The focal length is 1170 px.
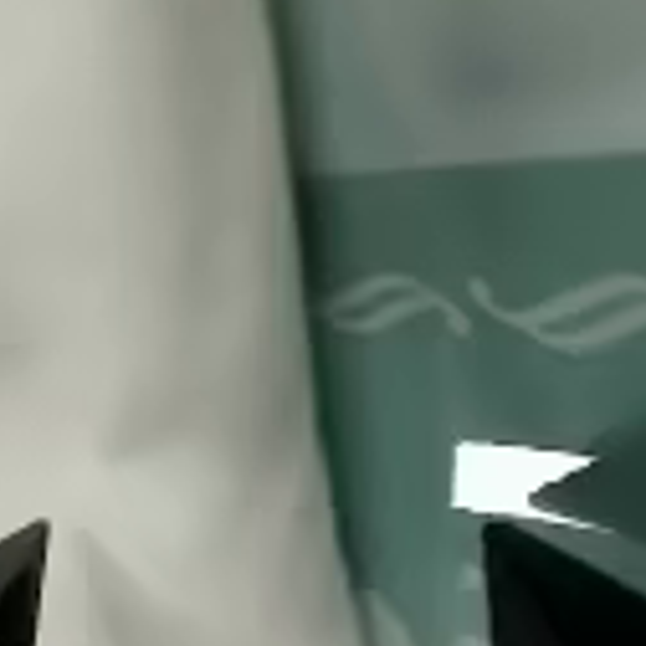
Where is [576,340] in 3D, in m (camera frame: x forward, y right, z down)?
(0.150, 0.032, 0.002)

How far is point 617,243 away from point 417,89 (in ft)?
0.101

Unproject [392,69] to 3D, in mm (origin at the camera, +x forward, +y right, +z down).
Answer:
(148, 9, -32)

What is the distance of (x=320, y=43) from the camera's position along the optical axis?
15.3cm

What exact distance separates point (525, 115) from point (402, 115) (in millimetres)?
18

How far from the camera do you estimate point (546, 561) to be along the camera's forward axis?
0.164 m

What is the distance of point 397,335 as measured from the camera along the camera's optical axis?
0.558ft

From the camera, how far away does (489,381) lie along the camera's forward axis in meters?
0.162

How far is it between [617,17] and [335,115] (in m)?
0.043

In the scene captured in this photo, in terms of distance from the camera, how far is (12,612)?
0.557ft

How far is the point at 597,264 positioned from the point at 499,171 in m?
0.016

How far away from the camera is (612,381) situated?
0.149m

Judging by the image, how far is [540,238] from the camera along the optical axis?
0.478 ft

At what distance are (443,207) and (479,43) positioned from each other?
0.023 metres

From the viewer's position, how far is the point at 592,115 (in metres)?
0.133

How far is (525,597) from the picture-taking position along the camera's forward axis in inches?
6.47

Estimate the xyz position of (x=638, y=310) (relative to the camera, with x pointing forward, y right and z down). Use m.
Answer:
(0.142, 0.037, -0.002)

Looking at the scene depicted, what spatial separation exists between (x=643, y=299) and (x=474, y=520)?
51 mm
